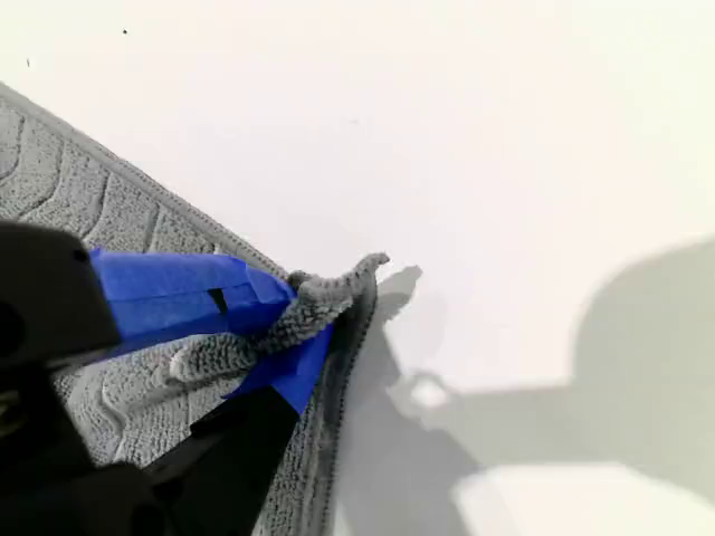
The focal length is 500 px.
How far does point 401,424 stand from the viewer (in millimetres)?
142

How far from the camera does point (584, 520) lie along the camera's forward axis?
0.12 meters

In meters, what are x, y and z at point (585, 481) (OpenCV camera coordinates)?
(0.055, 0.053, 0.125)

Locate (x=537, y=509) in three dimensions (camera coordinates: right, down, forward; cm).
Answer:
(4.5, 6.1, 12.8)

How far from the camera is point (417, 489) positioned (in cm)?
13.9

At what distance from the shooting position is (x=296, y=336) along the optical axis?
4.74 inches

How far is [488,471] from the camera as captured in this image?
0.437 ft

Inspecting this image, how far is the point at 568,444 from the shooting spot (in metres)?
0.13

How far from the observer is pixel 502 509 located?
131mm

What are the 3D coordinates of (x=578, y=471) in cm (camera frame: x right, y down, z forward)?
(5.3, 5.0, 12.5)

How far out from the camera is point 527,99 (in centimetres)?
13.1

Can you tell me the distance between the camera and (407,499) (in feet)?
0.46
